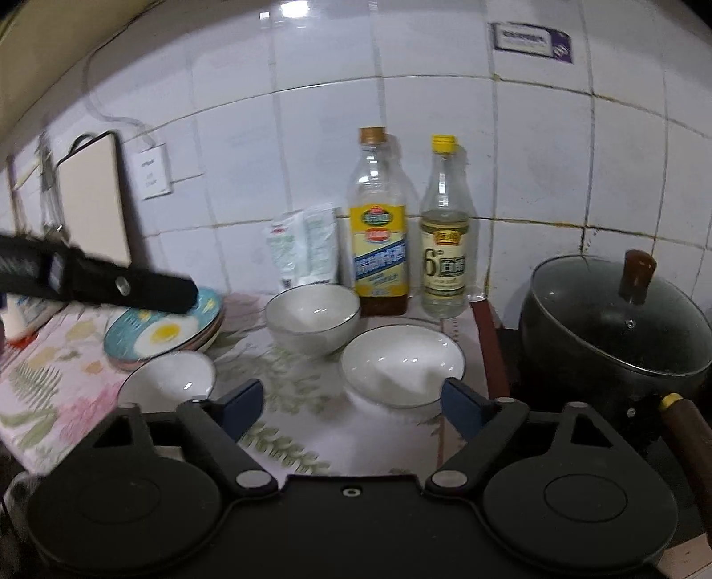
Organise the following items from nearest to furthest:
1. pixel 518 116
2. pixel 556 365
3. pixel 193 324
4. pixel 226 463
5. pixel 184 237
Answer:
pixel 226 463 < pixel 556 365 < pixel 518 116 < pixel 193 324 < pixel 184 237

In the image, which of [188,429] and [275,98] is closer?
[188,429]

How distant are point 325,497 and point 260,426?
0.29m

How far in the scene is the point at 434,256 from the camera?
41.8 centimetres

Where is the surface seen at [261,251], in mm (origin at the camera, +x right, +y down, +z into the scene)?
(-150, -99, 540)

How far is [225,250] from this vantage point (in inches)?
21.80

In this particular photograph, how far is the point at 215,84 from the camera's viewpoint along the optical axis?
0.40 metres

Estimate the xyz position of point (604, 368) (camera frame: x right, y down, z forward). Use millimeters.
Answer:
(212, 48, 215)

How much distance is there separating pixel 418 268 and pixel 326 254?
0.14 m

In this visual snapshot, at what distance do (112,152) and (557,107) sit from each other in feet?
2.46

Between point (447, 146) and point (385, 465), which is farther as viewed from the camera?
point (447, 146)

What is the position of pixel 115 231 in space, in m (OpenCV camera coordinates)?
(-0.473, -0.159, 0.532)

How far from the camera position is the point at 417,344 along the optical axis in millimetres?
340

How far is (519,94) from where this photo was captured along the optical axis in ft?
1.08

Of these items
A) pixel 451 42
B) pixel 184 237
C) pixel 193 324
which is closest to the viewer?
pixel 451 42

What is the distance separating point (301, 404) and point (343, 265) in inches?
9.48

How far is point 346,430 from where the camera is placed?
310 millimetres

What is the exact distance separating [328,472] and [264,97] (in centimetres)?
48.4

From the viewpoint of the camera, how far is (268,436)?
306mm

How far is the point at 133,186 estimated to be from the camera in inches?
20.29

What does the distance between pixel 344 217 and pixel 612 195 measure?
421mm

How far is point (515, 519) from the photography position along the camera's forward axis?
4.3cm

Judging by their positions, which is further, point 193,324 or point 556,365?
point 193,324
